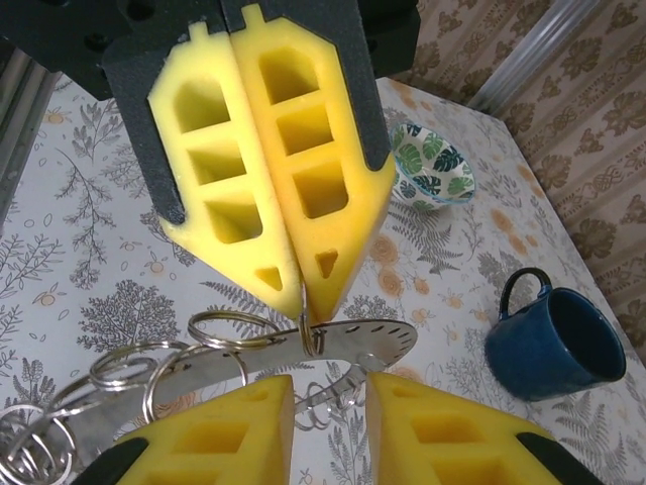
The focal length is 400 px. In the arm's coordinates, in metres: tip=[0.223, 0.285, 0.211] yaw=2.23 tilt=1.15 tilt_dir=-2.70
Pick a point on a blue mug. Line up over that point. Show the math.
Blue mug: at (555, 349)
Spot straight below the gripper: below the picture
Error right in the picture ≈ 0.269 m
Error up in the picture ≈ 0.101 m
Picture right, in the arm's axes = (cos(yaw), sin(yaw)) = (cos(2.23), sin(2.23)) = (-0.612, 0.790)
Picture up, in the arm's axes = (-sin(yaw), cos(yaw)) = (-0.790, -0.612)
Move = error right * picture right + error up * picture up = 0.269 * (-0.612, 0.790) + 0.101 * (-0.790, -0.612) = (-0.244, 0.151) m
Goal = tip + move = (0.223, 0.285) + (-0.244, 0.151) = (-0.021, 0.436) m
Distance to move = sqrt((-0.244)^2 + 0.151^2) = 0.287 m
Lined up before the move (within 0.02 m)? 0.287 >= 0.02, so no
